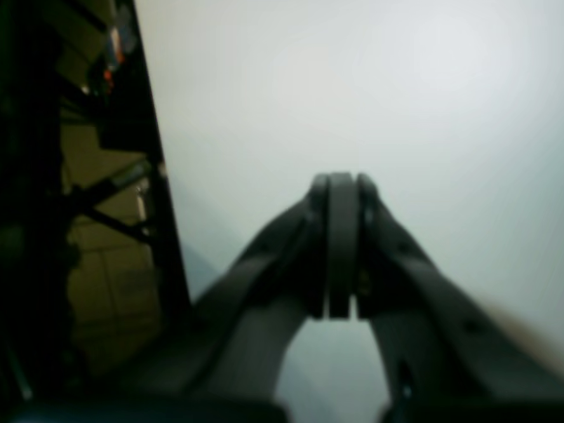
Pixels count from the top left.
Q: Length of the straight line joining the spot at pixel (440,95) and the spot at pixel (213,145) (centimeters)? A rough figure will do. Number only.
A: 22
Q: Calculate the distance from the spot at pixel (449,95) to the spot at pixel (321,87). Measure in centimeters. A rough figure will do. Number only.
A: 10
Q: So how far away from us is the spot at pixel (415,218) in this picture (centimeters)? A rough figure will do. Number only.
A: 20
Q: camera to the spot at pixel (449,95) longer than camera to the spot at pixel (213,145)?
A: No.
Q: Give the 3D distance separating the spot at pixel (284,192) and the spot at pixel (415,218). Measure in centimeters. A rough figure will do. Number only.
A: 11
